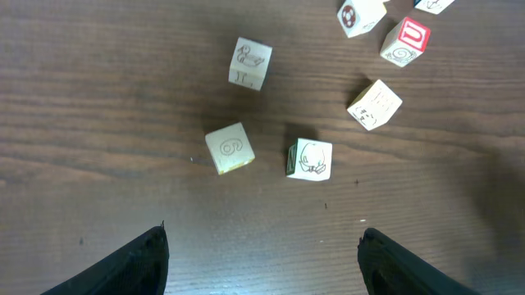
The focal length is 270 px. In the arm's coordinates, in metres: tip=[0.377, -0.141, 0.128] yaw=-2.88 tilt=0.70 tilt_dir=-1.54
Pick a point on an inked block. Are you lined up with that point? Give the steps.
Inked block: pixel (308, 167)
Where the gripper would land, going straight down: (231, 221)
Gap right in the picture ≈ 0.058 m
Gap up in the picture ≈ 0.045 m
Picture right, in the arm's axes = (cos(yaw), sin(yaw)) = (cos(-2.88), sin(-2.88)) = (-0.966, -0.259)
Picture up, in the arm's axes = (-sin(yaw), cos(yaw)) = (0.259, -0.966)
Move = gap right · picture right + gap up · picture up = 0.058 · (-0.966, -0.259) + 0.045 · (0.259, -0.966) = (-0.044, -0.058) m
Goal = tip + move = (0.377, -0.141) + (-0.044, -0.058) = (0.333, -0.199) m
Distance to move = √((-0.044)² + (-0.058)²) = 0.073 m
Lined up (within 0.02 m)? 0.073 ≥ 0.02, so no
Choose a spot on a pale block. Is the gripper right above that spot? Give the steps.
Pale block: pixel (407, 38)
Where the gripper would land, going straight down: (231, 221)
Gap right in the picture ≈ 0.160 m
Gap up in the picture ≈ 0.176 m
Picture right, in the arm's axes = (cos(yaw), sin(yaw)) = (cos(-2.88), sin(-2.88)) = (-0.966, -0.259)
Picture up, in the arm's axes = (-sin(yaw), cos(yaw)) = (0.259, -0.966)
Move = gap right · picture right + gap up · picture up = 0.160 · (-0.966, -0.259) + 0.176 · (0.259, -0.966) = (-0.109, -0.211) m
Goal = tip + move = (0.377, -0.141) + (-0.109, -0.211) = (0.268, -0.352) m
Distance to move = √((-0.109)² + (-0.211)²) = 0.237 m
Lined up (within 0.02 m)? 0.237 ≥ 0.02, so no
